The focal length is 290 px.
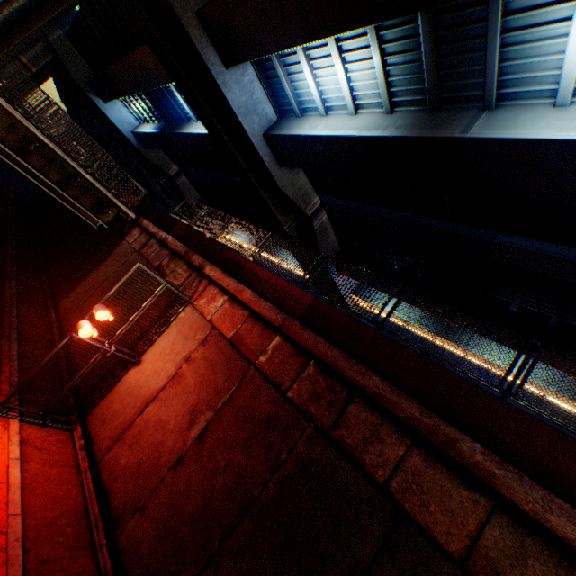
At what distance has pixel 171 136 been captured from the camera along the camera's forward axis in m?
25.7

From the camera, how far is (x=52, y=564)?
206 inches

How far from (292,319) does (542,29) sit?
9.26 meters

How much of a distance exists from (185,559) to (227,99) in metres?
16.5

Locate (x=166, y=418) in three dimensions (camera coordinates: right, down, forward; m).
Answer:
(-3.12, 3.35, 7.36)

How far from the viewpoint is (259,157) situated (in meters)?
16.2

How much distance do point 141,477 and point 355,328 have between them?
6.06m

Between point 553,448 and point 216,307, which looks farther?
point 216,307

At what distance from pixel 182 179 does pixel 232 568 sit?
41.3 m

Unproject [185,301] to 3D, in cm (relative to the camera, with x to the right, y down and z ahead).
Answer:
(-336, 46, 946)

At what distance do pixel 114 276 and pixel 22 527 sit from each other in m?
9.81

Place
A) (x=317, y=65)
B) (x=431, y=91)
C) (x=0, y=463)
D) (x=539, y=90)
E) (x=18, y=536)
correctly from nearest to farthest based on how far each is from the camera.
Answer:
(x=18, y=536) < (x=0, y=463) < (x=539, y=90) < (x=431, y=91) < (x=317, y=65)

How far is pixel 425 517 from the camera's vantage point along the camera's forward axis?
4.16 metres

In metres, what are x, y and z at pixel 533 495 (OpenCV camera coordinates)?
(3.15, 2.66, 3.70)

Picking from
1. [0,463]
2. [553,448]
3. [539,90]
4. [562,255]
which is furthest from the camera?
[562,255]

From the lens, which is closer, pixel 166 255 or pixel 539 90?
pixel 539 90

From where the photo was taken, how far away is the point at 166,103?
24078 mm

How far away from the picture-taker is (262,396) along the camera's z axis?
21.1 feet

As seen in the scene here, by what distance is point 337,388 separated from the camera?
226 inches

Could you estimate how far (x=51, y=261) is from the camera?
18.7 metres

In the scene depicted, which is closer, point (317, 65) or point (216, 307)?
point (216, 307)

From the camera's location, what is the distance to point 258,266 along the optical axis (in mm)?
9250

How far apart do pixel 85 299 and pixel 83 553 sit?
10.4m
